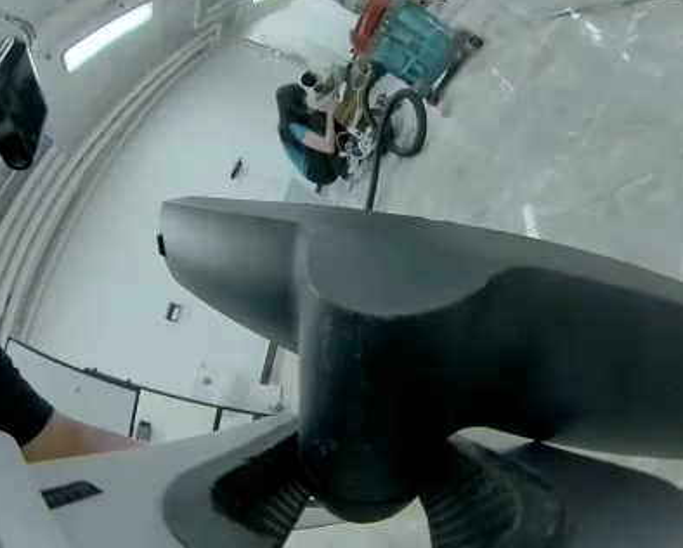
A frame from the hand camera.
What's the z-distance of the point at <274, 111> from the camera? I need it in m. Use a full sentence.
The camera is separated from the point at <274, 111> by 3.27 metres.
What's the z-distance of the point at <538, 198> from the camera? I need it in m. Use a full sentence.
The camera is separated from the point at <538, 198> by 0.38 metres.
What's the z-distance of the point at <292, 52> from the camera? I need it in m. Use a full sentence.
The camera is separated from the point at <292, 52> by 3.72 metres.
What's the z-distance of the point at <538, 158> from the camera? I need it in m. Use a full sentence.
The camera is separated from the point at <538, 158> by 0.39 metres.
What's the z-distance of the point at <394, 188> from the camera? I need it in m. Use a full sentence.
The camera is separated from the point at <394, 188> by 1.02 metres.
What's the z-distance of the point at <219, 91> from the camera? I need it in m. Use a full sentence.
The camera is separated from the point at <219, 91> by 3.02 metres.
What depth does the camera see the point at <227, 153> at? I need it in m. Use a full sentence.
The point at <227, 153> lies at roughly 2.87 metres from the camera.
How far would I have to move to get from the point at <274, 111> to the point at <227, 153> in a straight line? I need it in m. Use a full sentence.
From the point at <274, 111> to the point at <227, 153> it is 0.98 metres.
